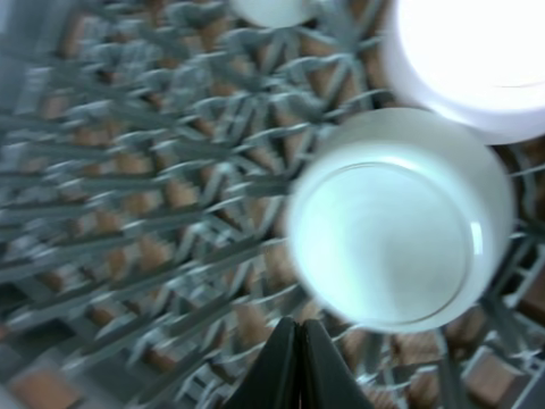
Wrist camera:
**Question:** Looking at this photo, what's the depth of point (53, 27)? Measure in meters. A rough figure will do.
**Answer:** Around 0.34 m.

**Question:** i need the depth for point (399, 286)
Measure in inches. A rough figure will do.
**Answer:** Looks like 6 in.

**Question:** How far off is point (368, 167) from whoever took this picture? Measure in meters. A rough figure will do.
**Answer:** It's 0.16 m away.

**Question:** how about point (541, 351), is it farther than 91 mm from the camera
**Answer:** yep

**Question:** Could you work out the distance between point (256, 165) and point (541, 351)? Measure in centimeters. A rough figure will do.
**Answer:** approx 23 cm

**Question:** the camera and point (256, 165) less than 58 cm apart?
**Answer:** yep

